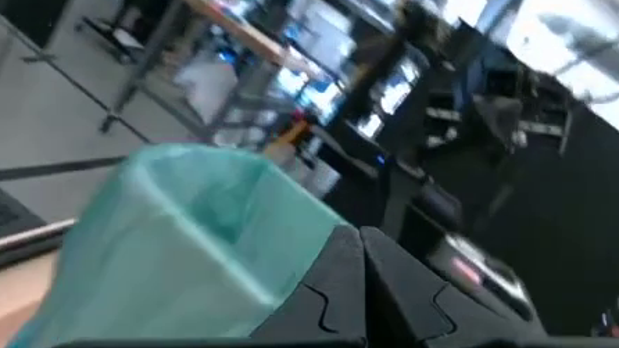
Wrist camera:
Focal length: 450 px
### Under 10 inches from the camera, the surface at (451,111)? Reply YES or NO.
NO

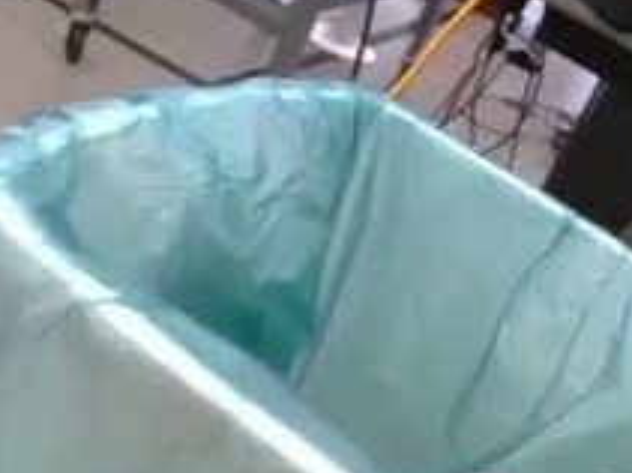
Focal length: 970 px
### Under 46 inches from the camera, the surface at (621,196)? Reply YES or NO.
NO

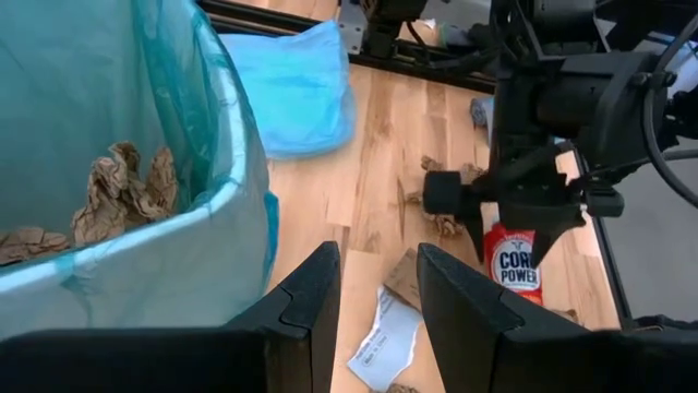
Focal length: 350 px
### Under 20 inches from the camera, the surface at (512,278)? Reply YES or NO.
YES

